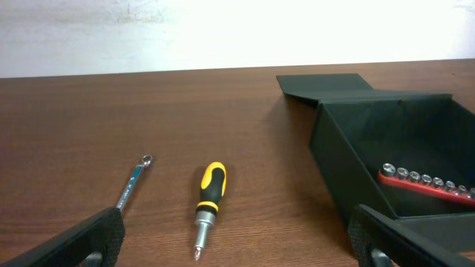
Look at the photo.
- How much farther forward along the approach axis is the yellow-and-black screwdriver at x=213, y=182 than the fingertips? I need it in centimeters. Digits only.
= 16.3
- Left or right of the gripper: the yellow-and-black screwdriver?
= left
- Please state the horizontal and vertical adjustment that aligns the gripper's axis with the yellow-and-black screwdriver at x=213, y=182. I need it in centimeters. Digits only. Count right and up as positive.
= (-2.9, -10.6)
